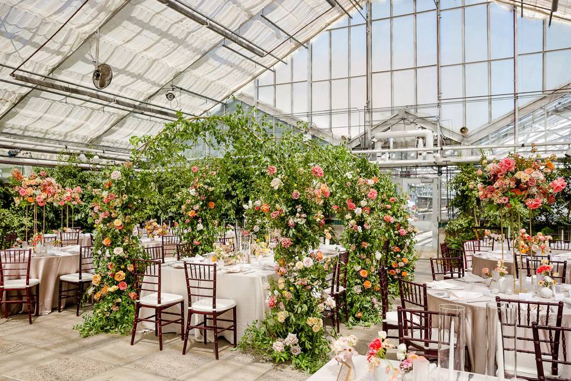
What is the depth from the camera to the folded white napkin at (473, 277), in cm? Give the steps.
Edges: (460, 279), (484, 280)
Actual size parallel to the image plane ≈ 25.3 cm
Apparent size = √((484 - 460)² + (280 - 279)²) = 24 px
Focal length ≈ 440 px
Distance from the camera = focal length × actual size / apparent size = 440 × 25.3 / 24 = 463.8 cm
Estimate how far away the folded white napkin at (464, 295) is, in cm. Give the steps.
Edges: (449, 295), (483, 295)
Actual size parallel to the image plane ≈ 29.8 cm
Apparent size = 483 - 449 = 34 px
Distance from the camera = focal length × actual size / apparent size = 440 × 29.8 / 34 = 385.6 cm
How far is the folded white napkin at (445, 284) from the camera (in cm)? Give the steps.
Edges: (426, 286), (463, 286)
Actual size parallel to the image plane ≈ 35.3 cm
Apparent size = 463 - 426 = 37 px
Distance from the camera = focal length × actual size / apparent size = 440 × 35.3 / 37 = 419.8 cm
